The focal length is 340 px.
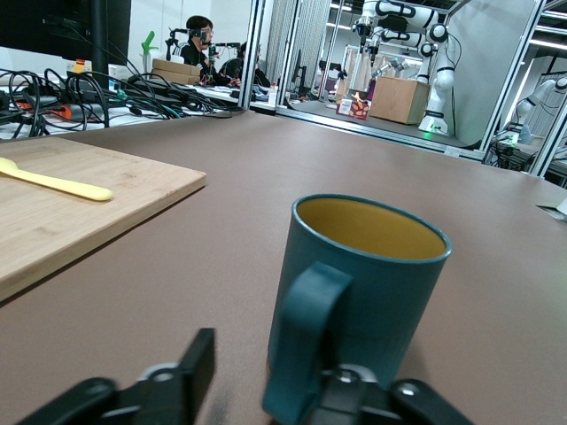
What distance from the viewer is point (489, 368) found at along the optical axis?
0.749 feet

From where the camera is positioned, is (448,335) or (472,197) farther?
(472,197)

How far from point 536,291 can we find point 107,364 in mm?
393

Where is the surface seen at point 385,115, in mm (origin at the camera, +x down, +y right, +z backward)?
(-774, 764, -2630)

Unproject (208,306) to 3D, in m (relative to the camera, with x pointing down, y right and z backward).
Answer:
(0.062, -0.053, -0.234)

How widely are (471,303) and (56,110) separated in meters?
0.76

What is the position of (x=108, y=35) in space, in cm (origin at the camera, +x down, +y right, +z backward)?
(-49.2, -48.5, -92.7)

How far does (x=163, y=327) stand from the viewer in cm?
20.9

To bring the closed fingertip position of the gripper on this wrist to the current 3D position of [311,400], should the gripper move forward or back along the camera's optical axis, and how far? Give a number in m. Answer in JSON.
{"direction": "back", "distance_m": 0.027}

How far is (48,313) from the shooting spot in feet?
0.66

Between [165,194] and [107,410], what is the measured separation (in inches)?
11.24

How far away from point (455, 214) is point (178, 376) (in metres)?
0.56

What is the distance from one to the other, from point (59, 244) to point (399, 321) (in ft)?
0.75

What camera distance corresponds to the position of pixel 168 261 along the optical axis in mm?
276

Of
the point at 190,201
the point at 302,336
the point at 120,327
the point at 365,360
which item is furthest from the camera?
the point at 190,201

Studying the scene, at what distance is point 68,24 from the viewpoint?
2.759ft

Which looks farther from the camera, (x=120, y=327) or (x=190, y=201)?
(x=190, y=201)

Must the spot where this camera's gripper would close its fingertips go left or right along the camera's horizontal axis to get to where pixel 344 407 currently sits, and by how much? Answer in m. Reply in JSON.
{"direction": "right", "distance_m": 0.026}

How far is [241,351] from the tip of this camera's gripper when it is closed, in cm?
4.5

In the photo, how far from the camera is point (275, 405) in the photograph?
0.14 metres

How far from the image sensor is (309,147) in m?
0.91

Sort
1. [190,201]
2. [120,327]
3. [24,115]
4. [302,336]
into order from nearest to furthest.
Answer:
1. [302,336]
2. [120,327]
3. [190,201]
4. [24,115]

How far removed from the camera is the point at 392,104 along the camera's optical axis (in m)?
2.58

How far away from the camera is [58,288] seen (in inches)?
8.78

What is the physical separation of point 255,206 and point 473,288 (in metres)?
0.26

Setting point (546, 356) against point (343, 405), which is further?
point (546, 356)

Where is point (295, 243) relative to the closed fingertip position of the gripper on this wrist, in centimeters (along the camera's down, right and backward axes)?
(-5.0, 1.4, 0.8)
